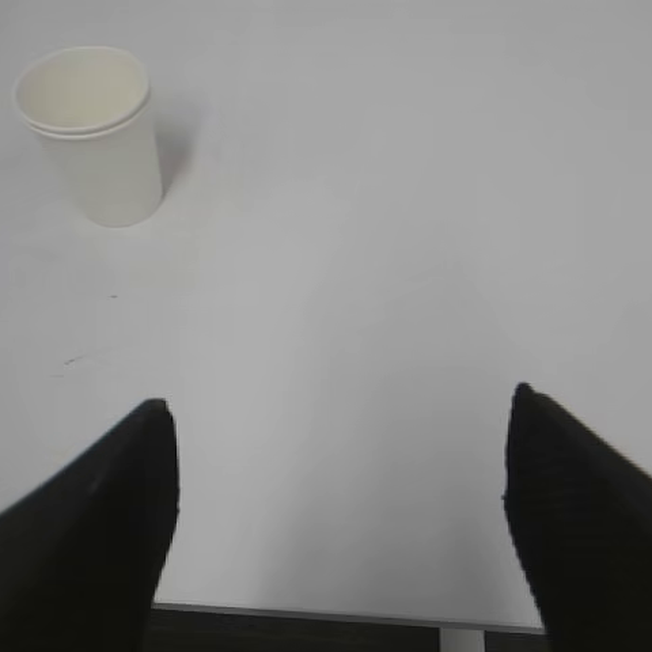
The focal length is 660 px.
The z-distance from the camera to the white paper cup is 15.9 inches.
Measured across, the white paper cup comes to 2.4 inches.
